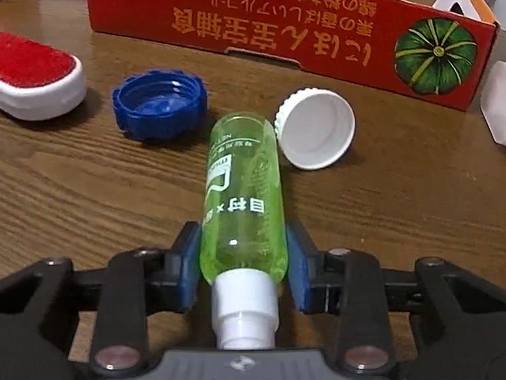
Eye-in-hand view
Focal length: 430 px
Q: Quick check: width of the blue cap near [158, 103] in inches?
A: Approximately 2.0 in.
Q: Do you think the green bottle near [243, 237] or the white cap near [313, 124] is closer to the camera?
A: The green bottle.
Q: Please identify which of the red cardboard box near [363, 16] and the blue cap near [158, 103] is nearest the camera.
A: The blue cap.
